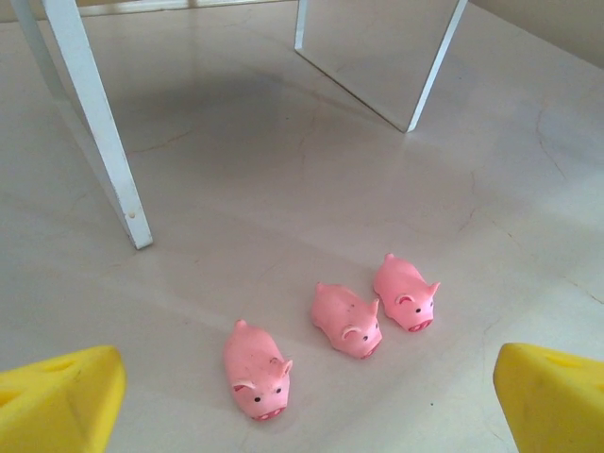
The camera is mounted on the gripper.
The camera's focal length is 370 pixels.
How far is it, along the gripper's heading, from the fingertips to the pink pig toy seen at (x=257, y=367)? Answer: 6.8 centimetres
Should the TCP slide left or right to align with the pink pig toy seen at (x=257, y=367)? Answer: Left
